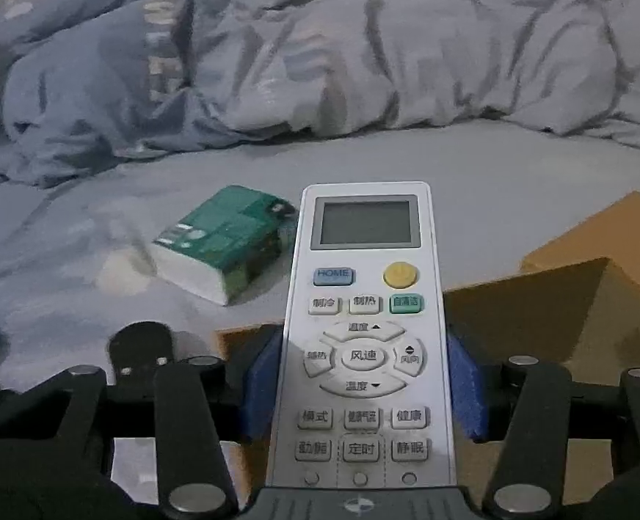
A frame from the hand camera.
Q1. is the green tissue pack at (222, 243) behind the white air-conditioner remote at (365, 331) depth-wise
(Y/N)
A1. Y

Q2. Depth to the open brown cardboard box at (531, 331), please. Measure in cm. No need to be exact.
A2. 38 cm

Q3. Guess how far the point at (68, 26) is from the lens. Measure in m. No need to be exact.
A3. 0.99 m

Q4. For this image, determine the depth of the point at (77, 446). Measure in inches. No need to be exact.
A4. 3 in

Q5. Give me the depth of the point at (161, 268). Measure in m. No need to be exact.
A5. 0.54 m

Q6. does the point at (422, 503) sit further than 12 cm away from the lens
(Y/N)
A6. N

